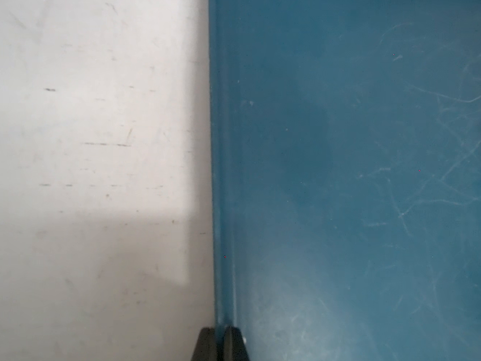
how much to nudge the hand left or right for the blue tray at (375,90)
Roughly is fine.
Looks like 70 mm right.

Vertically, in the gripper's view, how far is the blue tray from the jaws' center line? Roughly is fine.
Nudge it 79 mm up.

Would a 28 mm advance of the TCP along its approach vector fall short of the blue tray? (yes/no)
yes

